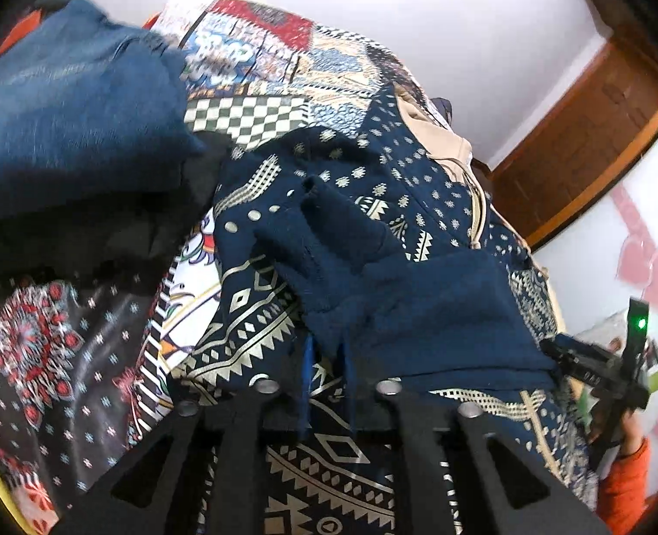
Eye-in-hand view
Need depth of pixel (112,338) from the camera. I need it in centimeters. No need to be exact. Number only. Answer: 14
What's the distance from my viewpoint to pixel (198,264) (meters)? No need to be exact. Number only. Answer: 0.16
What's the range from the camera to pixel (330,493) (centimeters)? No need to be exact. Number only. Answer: 9
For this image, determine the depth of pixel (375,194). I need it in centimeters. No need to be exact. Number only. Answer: 21
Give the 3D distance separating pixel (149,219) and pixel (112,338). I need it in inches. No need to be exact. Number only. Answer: 4
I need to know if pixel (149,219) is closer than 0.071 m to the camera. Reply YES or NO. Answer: NO
